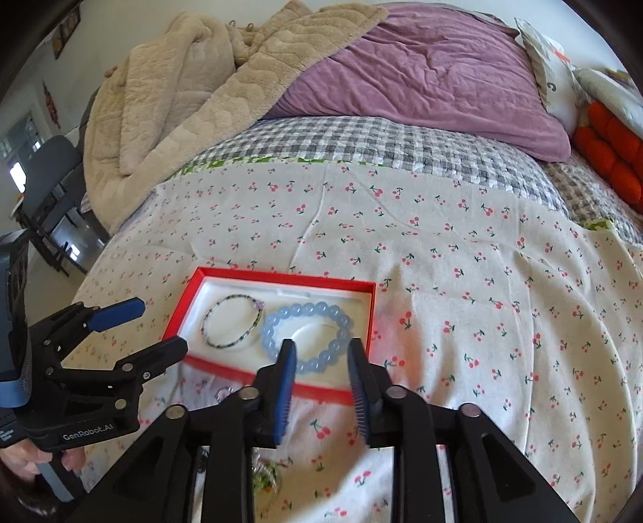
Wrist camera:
Prompt: What depth would a depth sensor at the camera report for the surface at (408, 343)? No need to be exact.
Response: 21cm

Prompt: What's the camera depth reading for the surface at (124, 245)? No need to be exact.
Response: 39cm

Prompt: Find the distance between the surface at (155, 244) and the camera. No need to be exact.
Response: 34cm

Prompt: The surface at (436, 324) and the surface at (294, 230): how much farther off is the second one? No need to be exact.
Response: 9cm

Prompt: Quick one: depth of the surface at (407, 203)? No need to be exact.
Response: 31cm

